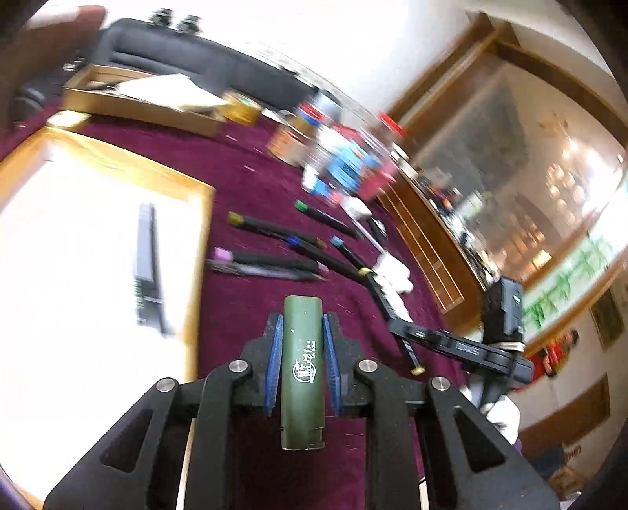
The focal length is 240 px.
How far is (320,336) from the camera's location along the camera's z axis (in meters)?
0.104

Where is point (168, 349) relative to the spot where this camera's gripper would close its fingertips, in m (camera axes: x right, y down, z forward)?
(-0.100, 0.034, 0.023)

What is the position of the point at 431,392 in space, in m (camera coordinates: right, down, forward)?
(0.040, 0.042, 0.059)

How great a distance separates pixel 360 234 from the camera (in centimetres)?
51.2

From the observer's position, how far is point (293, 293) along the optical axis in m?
0.282

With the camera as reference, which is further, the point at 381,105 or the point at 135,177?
the point at 381,105

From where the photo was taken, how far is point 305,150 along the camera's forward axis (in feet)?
1.600

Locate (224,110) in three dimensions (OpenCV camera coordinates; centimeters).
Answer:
(-18.8, -36.0, 48.9)

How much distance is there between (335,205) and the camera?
519mm

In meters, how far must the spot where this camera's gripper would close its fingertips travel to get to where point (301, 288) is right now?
0.166

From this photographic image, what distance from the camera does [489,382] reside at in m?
0.165

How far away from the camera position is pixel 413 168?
1.503 m

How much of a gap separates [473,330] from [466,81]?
5.224 feet

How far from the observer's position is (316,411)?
9.0cm

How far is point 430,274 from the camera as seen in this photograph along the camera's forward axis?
1.046 metres

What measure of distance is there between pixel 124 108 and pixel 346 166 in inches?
18.97

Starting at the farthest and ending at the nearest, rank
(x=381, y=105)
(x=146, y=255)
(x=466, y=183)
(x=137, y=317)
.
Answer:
(x=381, y=105) > (x=466, y=183) > (x=146, y=255) > (x=137, y=317)

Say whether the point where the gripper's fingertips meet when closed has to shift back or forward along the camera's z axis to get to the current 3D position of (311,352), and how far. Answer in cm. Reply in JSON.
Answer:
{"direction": "back", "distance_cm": 3.4}

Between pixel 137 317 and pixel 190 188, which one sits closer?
pixel 137 317

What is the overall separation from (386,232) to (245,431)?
1.839ft

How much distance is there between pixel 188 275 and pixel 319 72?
1778 millimetres

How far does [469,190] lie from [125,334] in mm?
1549

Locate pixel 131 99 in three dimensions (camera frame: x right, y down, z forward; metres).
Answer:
(-0.258, -0.241, 0.238)

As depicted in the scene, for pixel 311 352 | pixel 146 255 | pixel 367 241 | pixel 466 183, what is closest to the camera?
pixel 311 352

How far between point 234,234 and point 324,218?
0.195m

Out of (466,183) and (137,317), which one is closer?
(137,317)

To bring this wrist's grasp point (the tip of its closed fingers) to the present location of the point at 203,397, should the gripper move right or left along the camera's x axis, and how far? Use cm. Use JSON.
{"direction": "left", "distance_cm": 2.7}
